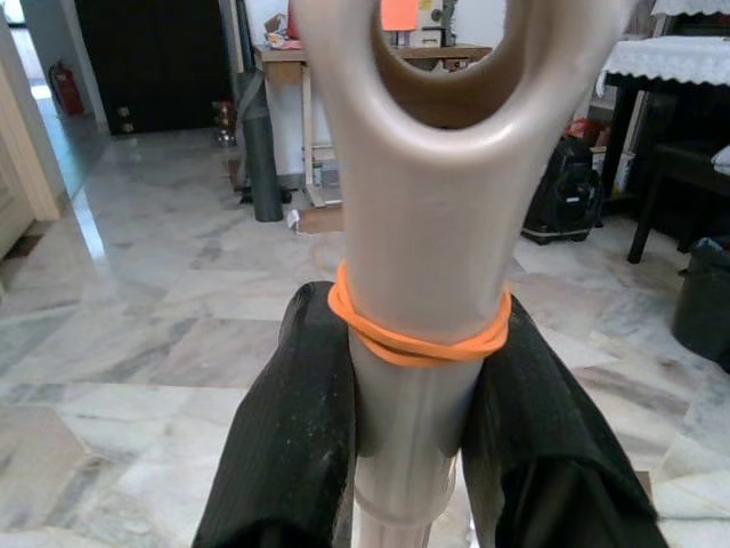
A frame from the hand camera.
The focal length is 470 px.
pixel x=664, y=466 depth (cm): 101.6
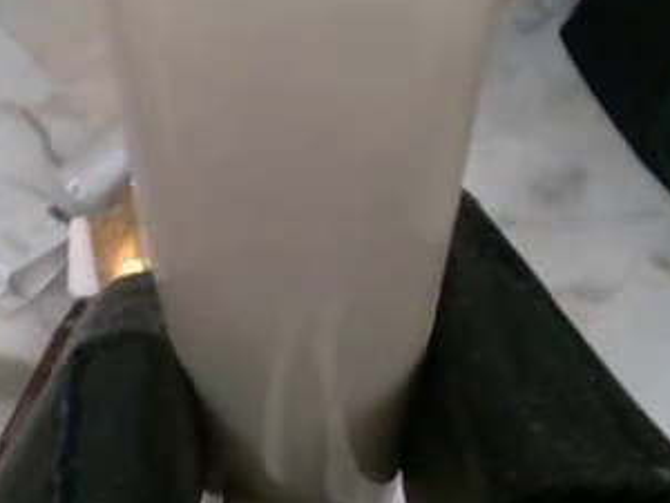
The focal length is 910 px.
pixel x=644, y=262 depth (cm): 102.1
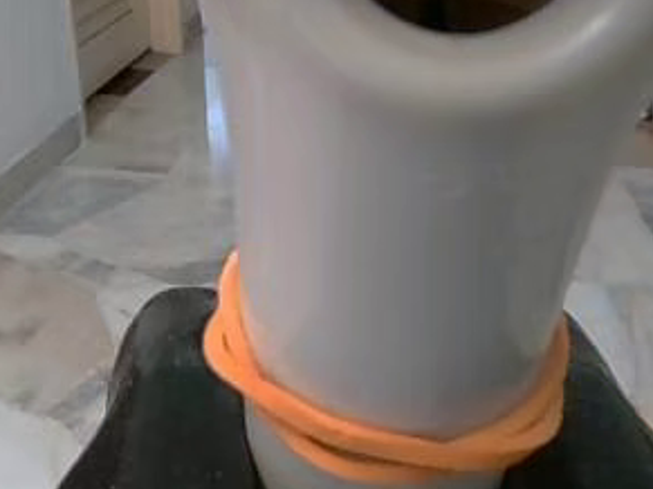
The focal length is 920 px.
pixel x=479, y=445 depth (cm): 6.2
